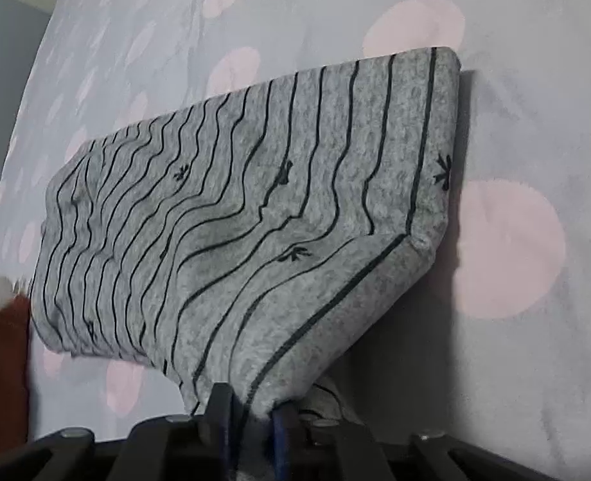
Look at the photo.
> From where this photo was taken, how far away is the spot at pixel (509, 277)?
19.0 centimeters
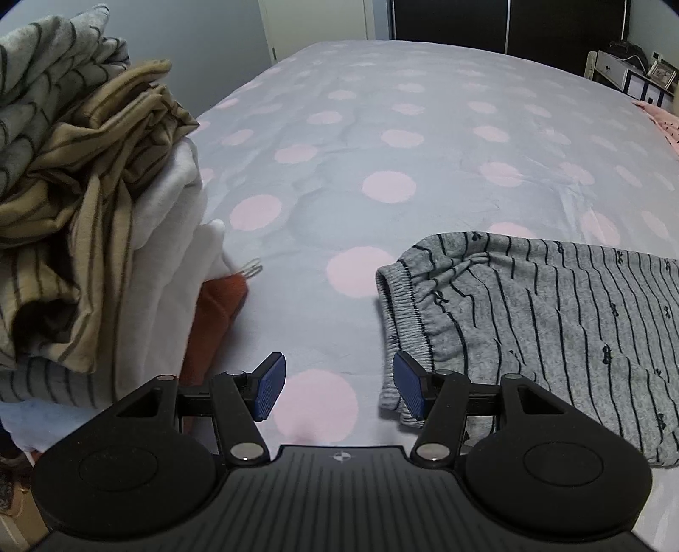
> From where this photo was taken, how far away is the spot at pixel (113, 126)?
10.4 centimeters
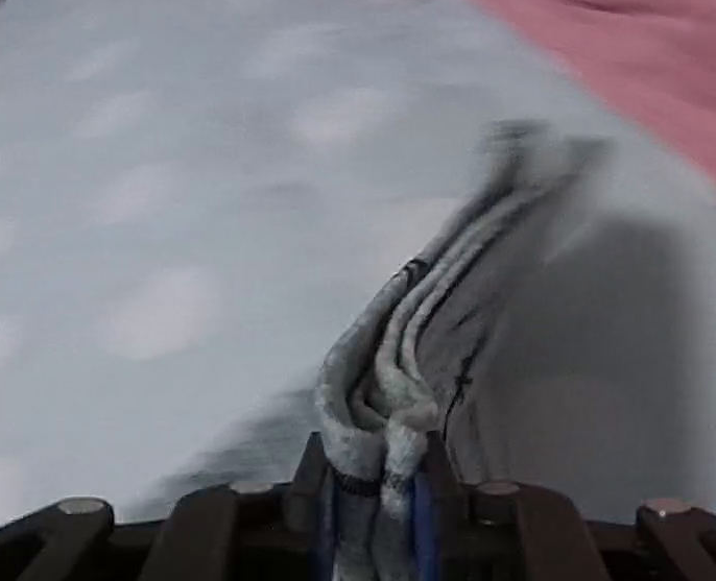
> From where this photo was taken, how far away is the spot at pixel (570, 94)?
47.9 centimeters
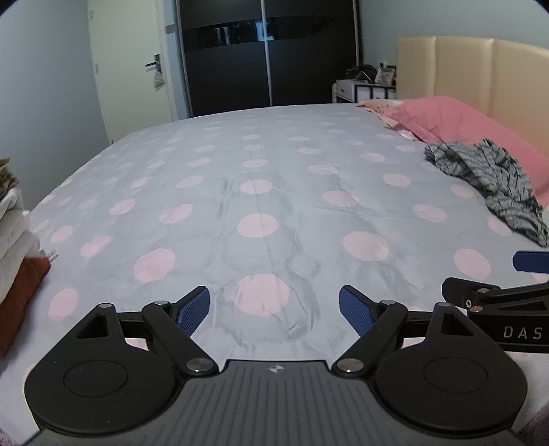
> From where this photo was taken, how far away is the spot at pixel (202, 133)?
100.0 centimeters
